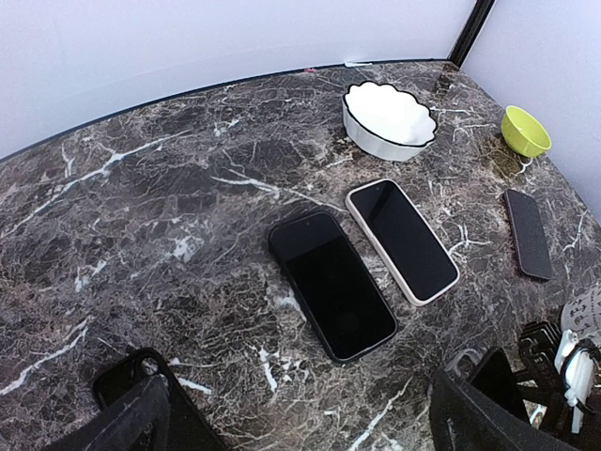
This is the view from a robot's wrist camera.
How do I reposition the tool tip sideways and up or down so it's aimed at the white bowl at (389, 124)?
0.137 m to the right and 0.044 m up
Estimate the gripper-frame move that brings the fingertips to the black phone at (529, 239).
0.337 m to the right, 0.083 m down and 0.280 m forward
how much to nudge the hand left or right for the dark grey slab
0.171 m to the left
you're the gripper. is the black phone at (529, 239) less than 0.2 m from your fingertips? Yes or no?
no
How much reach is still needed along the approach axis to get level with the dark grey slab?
around 0.231 m
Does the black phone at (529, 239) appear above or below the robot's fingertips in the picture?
above
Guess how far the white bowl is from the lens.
around 0.446 m
